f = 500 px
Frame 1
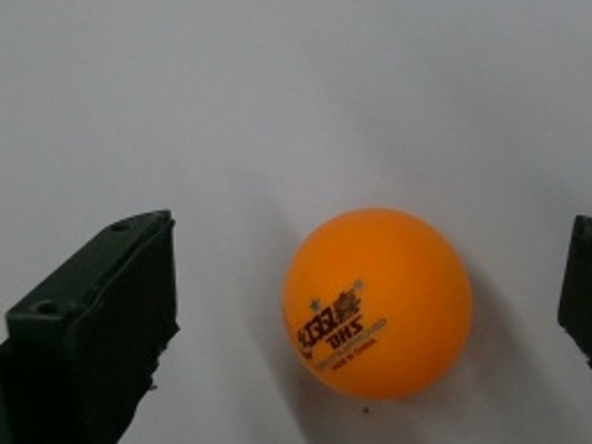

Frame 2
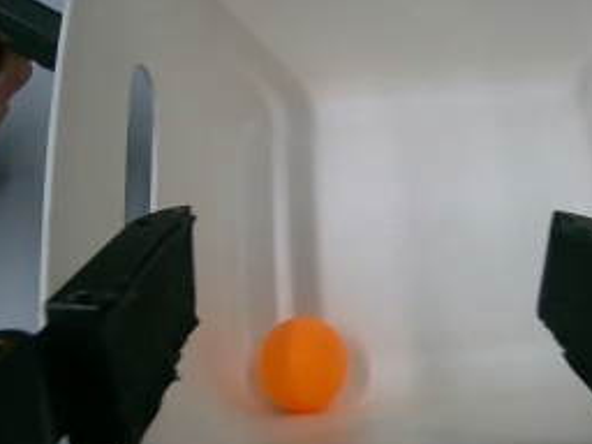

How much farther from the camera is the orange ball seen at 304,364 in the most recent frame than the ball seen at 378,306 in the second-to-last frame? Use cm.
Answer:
12.8 cm
